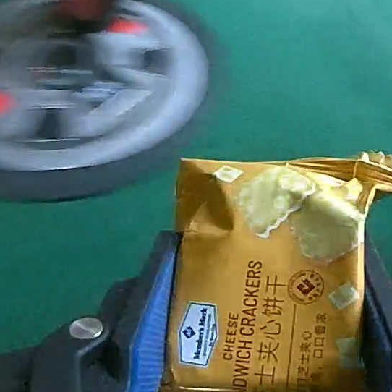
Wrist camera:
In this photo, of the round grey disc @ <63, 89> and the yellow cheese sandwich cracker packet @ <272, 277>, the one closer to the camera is the yellow cheese sandwich cracker packet.
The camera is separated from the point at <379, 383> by 0.074 m.
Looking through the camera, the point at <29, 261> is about 0.204 m away.
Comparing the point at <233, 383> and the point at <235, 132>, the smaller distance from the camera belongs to the point at <233, 383>.
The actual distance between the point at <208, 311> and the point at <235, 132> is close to 0.179 m.
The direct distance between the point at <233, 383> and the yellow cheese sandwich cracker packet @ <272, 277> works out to 0.026 m.
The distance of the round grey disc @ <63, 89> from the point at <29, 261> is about 0.118 m.
